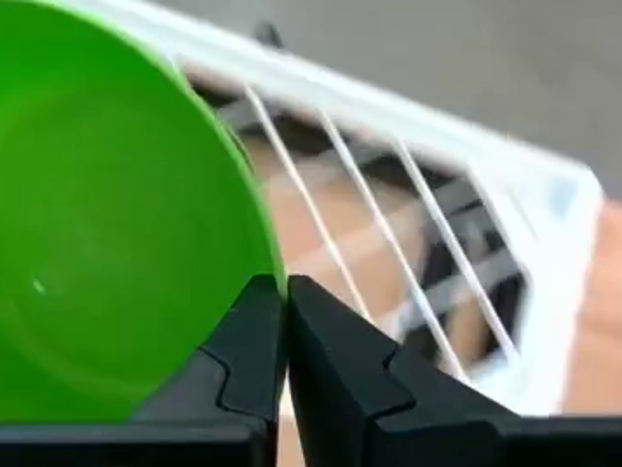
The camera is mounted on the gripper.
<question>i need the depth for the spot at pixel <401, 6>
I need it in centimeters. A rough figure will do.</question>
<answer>139 centimeters</answer>
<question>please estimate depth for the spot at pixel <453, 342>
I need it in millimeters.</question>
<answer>393 millimeters</answer>
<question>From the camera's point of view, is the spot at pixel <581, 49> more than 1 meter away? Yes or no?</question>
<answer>yes</answer>
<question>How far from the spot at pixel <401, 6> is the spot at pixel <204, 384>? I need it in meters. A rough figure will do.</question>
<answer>1.46 meters</answer>
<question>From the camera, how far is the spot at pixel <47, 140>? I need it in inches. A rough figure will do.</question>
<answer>6 inches</answer>
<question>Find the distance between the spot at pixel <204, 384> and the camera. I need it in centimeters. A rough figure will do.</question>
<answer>7 centimeters</answer>
